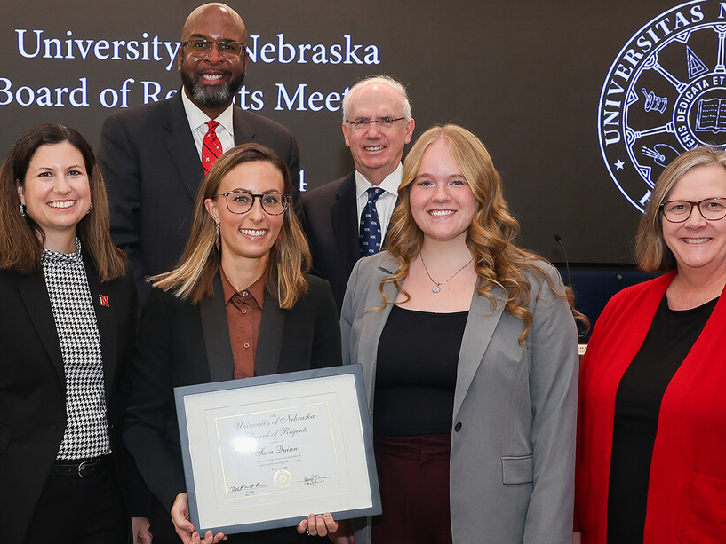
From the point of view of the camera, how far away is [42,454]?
217 cm

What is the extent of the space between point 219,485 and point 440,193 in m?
0.99

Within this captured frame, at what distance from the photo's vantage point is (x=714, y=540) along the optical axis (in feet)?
6.88

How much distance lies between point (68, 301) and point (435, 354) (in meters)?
1.08

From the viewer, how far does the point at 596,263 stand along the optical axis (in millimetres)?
5682

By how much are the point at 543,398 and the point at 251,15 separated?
4.05m

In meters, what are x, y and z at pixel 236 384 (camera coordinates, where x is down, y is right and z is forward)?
(0.29, -0.32, 2.06)

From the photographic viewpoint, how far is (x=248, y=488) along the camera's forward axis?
2047 millimetres

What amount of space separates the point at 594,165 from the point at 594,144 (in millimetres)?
150

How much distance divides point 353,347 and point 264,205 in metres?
0.49

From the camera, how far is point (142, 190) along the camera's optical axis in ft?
10.6

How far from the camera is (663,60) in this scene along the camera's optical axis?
5535mm

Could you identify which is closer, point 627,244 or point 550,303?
point 550,303

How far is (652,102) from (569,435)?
4.05 m

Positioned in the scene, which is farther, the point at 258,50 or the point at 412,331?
the point at 258,50

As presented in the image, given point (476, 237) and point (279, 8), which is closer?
point (476, 237)

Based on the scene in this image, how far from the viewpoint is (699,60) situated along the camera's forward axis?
5517mm

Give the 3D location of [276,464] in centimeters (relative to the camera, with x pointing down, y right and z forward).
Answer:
(50, -22, 207)

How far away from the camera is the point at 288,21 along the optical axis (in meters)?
5.41

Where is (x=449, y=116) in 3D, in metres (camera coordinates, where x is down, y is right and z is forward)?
(-1.08, 0.60, 5.55)

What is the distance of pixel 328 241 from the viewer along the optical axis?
134 inches
